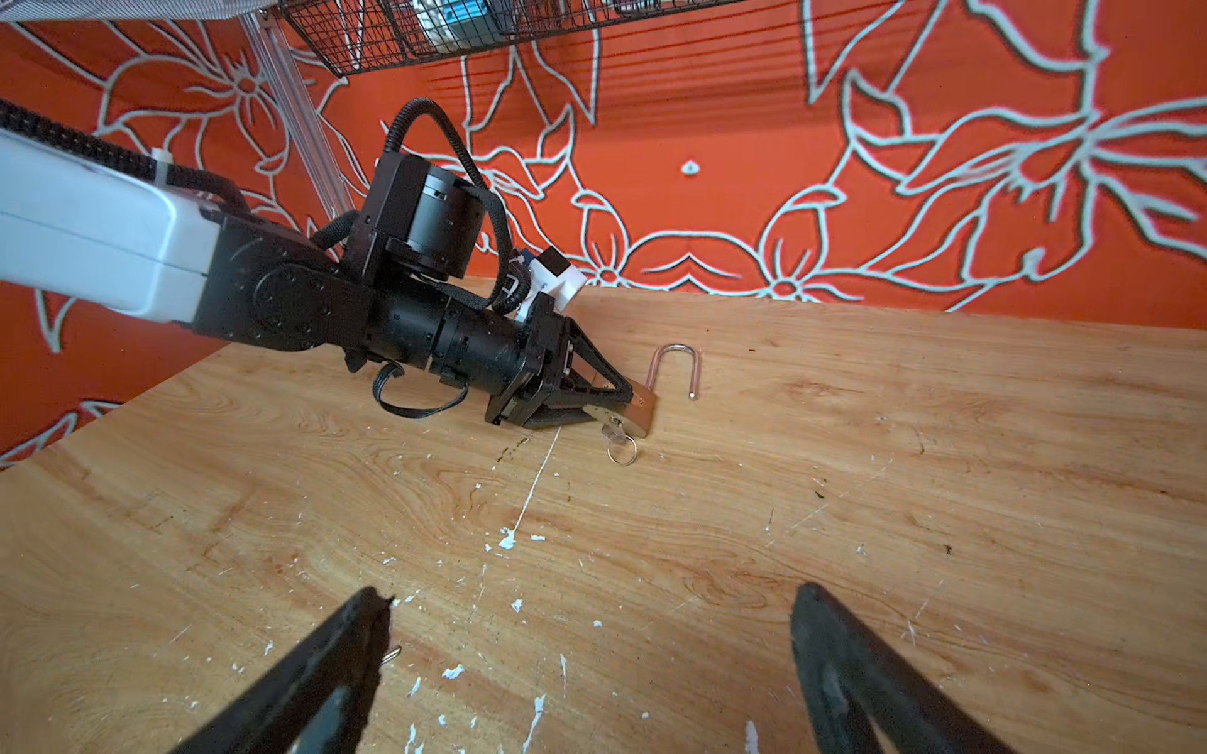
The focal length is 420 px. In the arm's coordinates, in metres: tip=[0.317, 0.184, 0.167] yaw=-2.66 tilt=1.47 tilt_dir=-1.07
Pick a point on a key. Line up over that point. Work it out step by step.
Key: at (613, 432)
Spot straight below the gripper: below the picture
Offset right in the picture ≈ 0.001 m
Offset up in the picture ≈ 0.220 m
Picture right, in the arm's axes = (cos(yaw), sin(yaw)) = (cos(-2.66), sin(-2.66)) = (-0.886, -0.463)
Picture up, in the arm's axes = (-sin(yaw), cos(yaw)) = (0.463, -0.886)
Move = offset right · picture right + offset up · picture up = 0.001 · (-0.886, -0.463) + 0.220 · (0.463, -0.886) = (0.101, -0.195) m
Target = tip + move = (0.317, 0.184) + (0.101, -0.195) = (0.418, -0.011) m
Length of the move = √(0.101² + (-0.195)²) = 0.220 m
Already lined up (within 0.02 m)? 0.220 ≥ 0.02, so no
